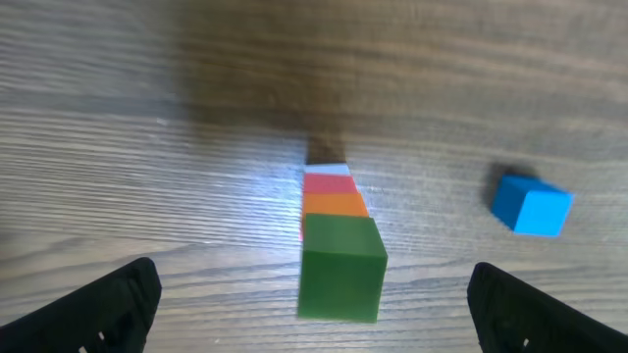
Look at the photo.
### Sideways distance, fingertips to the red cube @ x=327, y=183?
It comes to 6 mm to the right.

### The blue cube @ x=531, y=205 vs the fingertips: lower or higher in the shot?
The blue cube @ x=531, y=205 is higher in the shot.

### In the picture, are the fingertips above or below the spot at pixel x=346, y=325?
The fingertips appear above the spot at pixel x=346, y=325 in the picture.

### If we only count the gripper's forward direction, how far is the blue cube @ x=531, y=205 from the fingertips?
That'd be 77 mm.

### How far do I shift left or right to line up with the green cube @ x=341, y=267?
I'd say 9 mm to the right.

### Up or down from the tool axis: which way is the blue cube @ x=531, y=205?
It's down in the gripper's frame.

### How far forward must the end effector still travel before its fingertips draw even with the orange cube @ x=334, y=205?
Still 37 mm.

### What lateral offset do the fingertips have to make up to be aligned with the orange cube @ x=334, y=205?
Just about 8 mm to the right.

